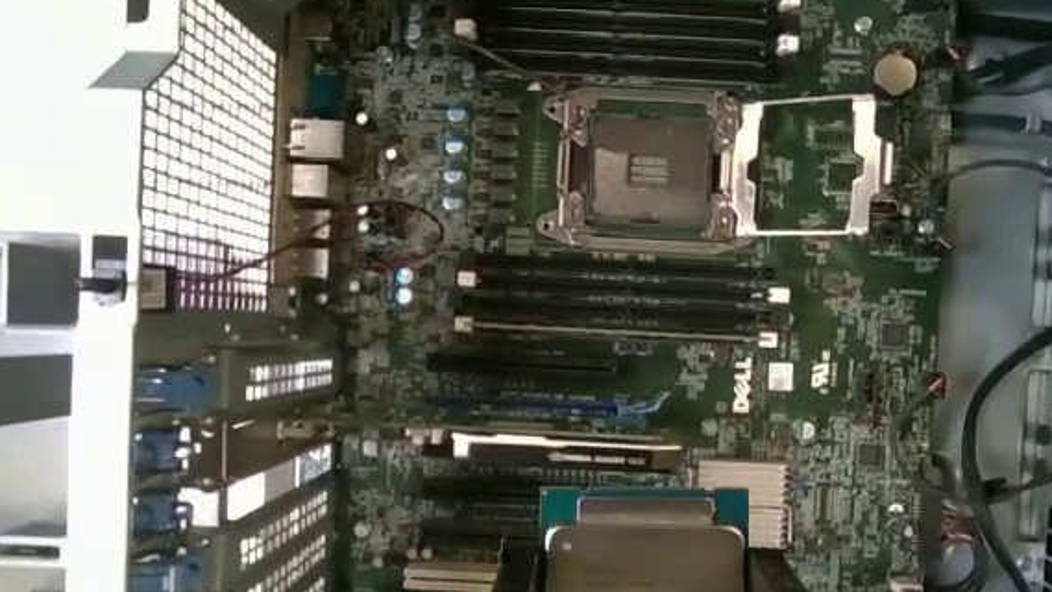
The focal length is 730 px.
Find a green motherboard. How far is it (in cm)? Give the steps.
Position in the image: (568, 315)
Endpoints: (340, 298), (935, 315)
Size in pixels = √((935 - 340)² + (315 - 298)²) = 595 px
Real size ≈ 28.7 cm
Distance from the camera = focal length × real size / size in pixels = 730 × 28.7 / 595 = 35.2 cm
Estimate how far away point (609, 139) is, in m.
0.346
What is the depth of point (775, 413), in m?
0.353
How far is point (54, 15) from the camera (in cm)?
37.0
